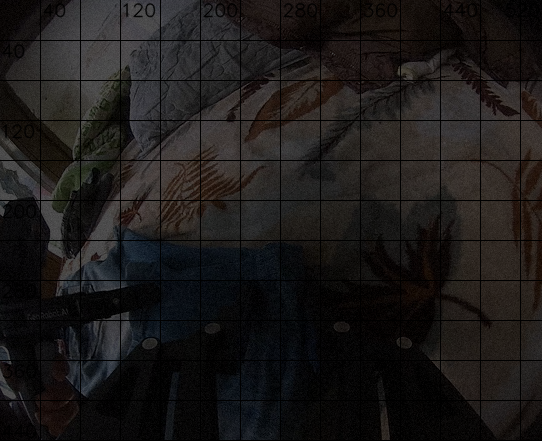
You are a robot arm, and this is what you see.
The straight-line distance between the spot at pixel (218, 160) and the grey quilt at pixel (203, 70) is 0.22 metres.
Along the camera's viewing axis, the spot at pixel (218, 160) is 0.25 metres out.
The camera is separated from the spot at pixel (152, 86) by 0.35 metres.
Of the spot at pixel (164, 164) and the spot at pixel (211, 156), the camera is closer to the spot at pixel (211, 156).
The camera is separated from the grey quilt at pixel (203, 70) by 0.31 metres.
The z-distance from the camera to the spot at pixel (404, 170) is 0.13 metres.
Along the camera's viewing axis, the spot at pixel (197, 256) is 0.15 metres out.
